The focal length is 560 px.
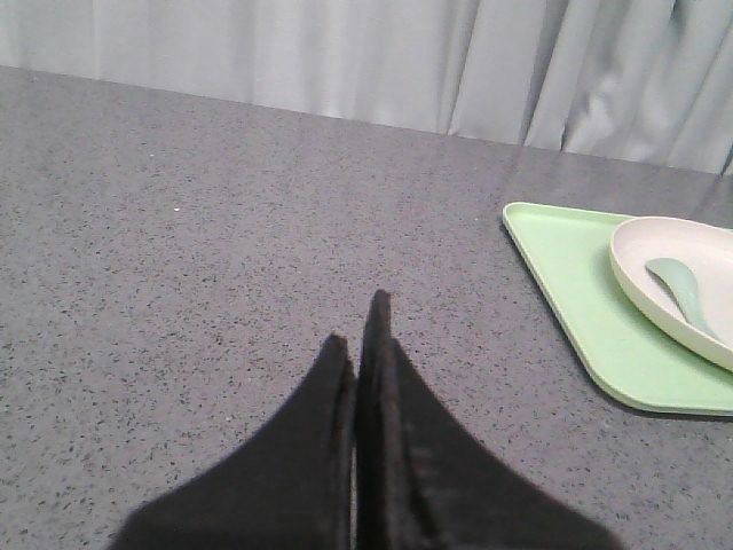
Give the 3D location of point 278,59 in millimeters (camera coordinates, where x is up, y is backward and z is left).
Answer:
(230, -680, 107)

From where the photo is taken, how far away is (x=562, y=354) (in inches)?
15.83

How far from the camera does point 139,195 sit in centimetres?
47.7

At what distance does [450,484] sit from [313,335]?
30.9 cm

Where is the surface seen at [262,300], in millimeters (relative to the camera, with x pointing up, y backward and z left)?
(-36, -391, 73)

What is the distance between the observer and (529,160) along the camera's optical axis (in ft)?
2.36

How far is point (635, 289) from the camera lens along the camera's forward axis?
442 millimetres

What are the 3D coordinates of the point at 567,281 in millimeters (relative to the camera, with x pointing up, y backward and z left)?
(-27, -482, -171)

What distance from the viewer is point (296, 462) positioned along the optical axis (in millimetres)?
71

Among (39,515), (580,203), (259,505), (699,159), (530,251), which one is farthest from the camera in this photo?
(699,159)

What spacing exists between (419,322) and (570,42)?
1.550 ft

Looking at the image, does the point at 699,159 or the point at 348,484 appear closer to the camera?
the point at 348,484

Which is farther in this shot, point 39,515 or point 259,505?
point 39,515

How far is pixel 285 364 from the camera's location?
34.5cm

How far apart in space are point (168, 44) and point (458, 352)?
1.668 ft

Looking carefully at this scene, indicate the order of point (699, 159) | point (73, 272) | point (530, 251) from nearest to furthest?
point (73, 272)
point (530, 251)
point (699, 159)

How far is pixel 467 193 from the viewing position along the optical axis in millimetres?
605

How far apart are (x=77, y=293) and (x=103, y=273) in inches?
0.99

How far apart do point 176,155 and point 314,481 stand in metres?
0.53

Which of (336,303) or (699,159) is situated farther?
(699,159)

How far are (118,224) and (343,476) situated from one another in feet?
1.33

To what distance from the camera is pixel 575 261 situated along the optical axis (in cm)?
51.4

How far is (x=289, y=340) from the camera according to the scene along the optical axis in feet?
1.19
